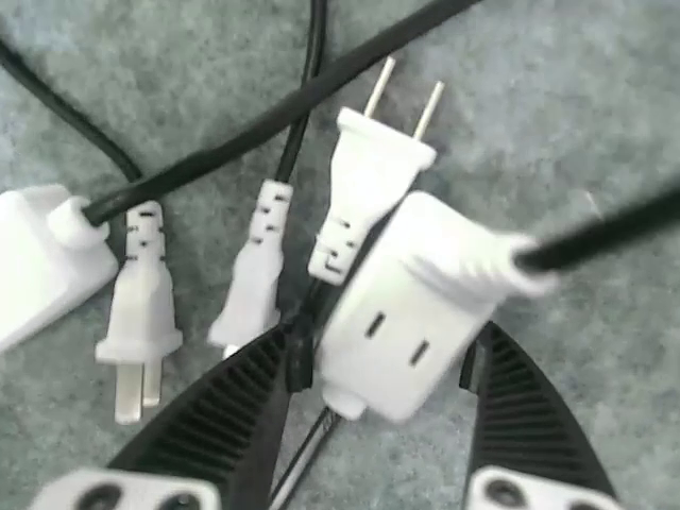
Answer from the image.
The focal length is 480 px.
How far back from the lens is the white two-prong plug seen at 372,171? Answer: It's 120mm away.
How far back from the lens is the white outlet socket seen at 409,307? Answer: It's 117mm away.
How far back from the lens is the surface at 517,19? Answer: It's 125mm away.
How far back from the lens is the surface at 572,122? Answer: It's 126mm away.
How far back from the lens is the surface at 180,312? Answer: It's 141mm away.
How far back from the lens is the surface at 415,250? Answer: It's 114mm away.
